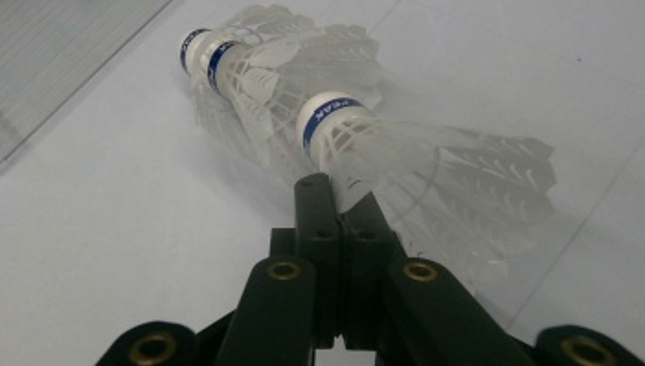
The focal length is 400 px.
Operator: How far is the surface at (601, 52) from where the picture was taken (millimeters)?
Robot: 173 mm.
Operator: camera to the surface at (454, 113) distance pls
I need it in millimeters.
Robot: 174 mm.
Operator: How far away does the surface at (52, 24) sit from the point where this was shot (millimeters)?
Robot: 260 mm.
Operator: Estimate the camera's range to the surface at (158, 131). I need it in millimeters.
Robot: 202 mm.
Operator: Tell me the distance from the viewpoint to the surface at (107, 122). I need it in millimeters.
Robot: 213 mm.
